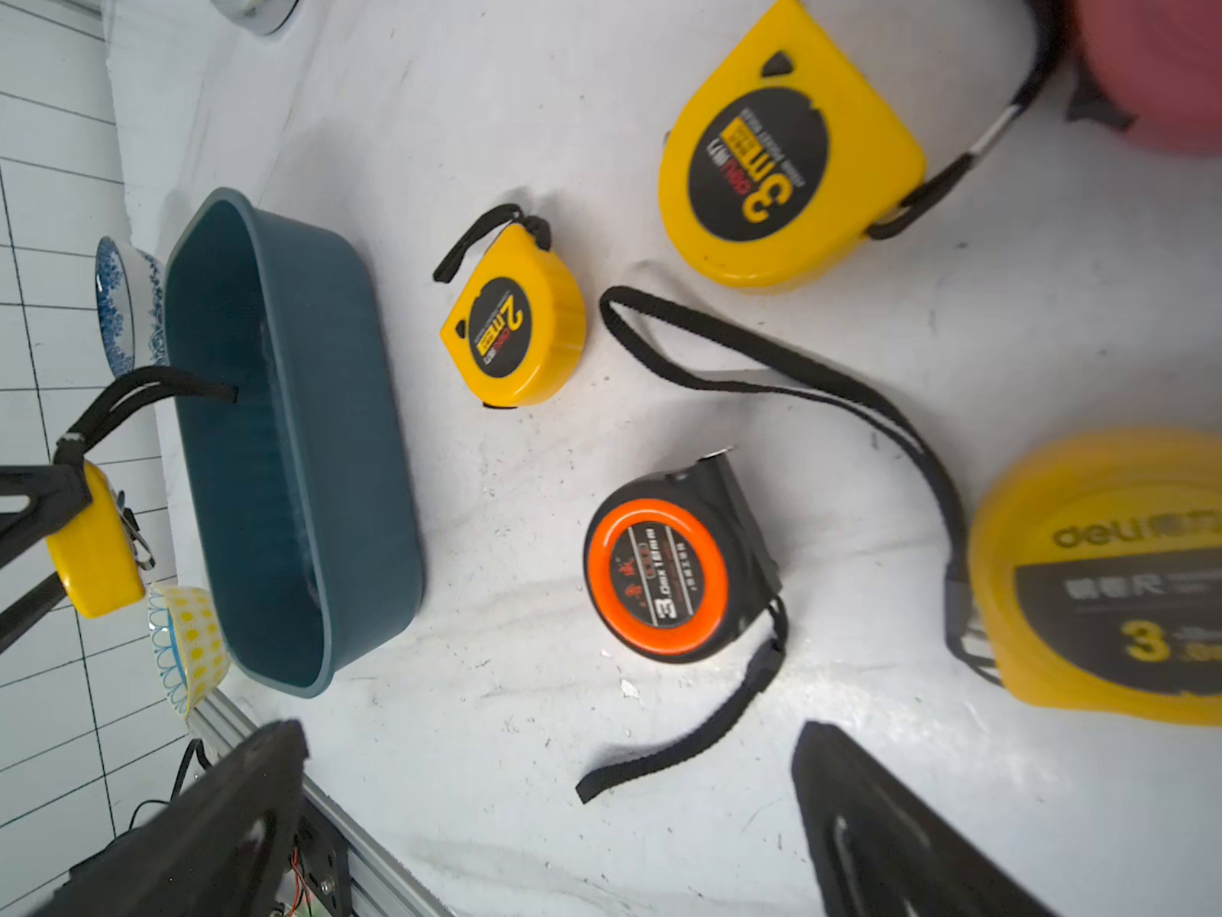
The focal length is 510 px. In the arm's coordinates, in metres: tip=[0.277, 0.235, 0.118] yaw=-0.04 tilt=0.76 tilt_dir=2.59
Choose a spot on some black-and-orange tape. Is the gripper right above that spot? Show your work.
Black-and-orange tape: at (677, 556)
Going straight down, the gripper lands at: (704, 626)
Error right in the picture ≈ -0.009 m
Error up in the picture ≈ 0.018 m
Picture right, in the arm's axes = (cos(yaw), sin(yaw)) = (cos(-0.04), sin(-0.04)) = (0.999, -0.040)
Picture up, in the arm's axes = (-sin(yaw), cos(yaw)) = (0.040, 0.999)
Move = error right * picture right + error up * picture up = -0.009 * (0.999, -0.040) + 0.018 * (0.040, 0.999) = (-0.008, 0.018) m
Goal = tip + move = (0.277, 0.235) + (-0.008, 0.018) = (0.269, 0.253) m
Length of the move = sqrt((-0.008)^2 + 0.018^2) = 0.01970 m
Lined up (within 0.02 m)? 0.01970 < 0.02, so yes
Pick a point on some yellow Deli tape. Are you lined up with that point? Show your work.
Yellow Deli tape: at (1137, 580)
Going straight down, the gripper lands at: (704, 626)
Error right in the picture ≈ 0.082 m
Error up in the picture ≈ 0.030 m
Picture right, in the arm's axes = (cos(yaw), sin(yaw)) = (cos(-0.04), sin(-0.04)) = (0.999, -0.040)
Picture up, in the arm's axes = (-sin(yaw), cos(yaw)) = (0.040, 0.999)
Move = error right * picture right + error up * picture up = 0.082 * (0.999, -0.040) + 0.030 * (0.040, 0.999) = (0.083, 0.027) m
Goal = tip + move = (0.277, 0.235) + (0.083, 0.027) = (0.360, 0.262) m
Length of the move = sqrt(0.083^2 + 0.027^2) = 0.087 m
Lined up (within 0.02 m)? 0.087 >= 0.02, so no
